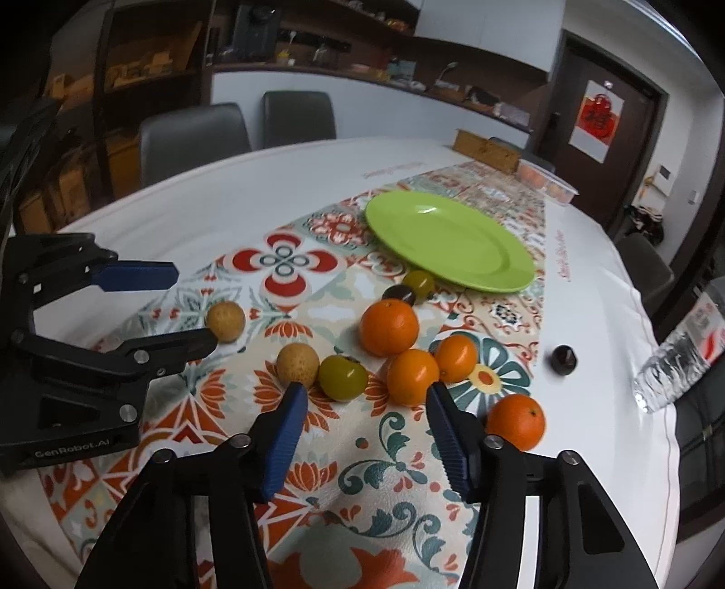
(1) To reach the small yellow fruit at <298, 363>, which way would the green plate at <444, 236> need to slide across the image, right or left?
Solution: left
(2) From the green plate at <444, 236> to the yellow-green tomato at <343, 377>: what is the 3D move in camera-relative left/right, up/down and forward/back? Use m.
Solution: left: 0.109, down: 0.130 and back: 0.179
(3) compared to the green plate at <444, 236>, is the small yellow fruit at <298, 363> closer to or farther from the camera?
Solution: closer
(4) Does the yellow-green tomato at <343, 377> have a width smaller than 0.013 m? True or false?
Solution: false
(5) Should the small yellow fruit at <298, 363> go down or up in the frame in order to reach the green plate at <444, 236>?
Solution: up
